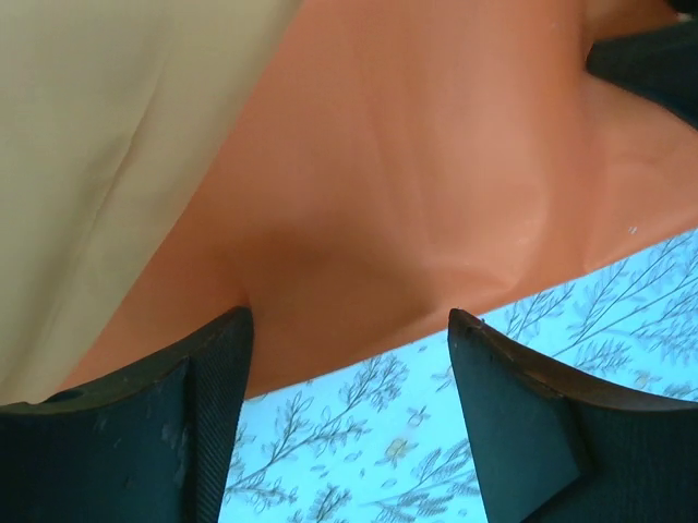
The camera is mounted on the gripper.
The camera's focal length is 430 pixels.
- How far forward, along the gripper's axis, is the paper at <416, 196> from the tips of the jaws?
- 1.6 in
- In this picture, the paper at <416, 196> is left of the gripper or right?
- right
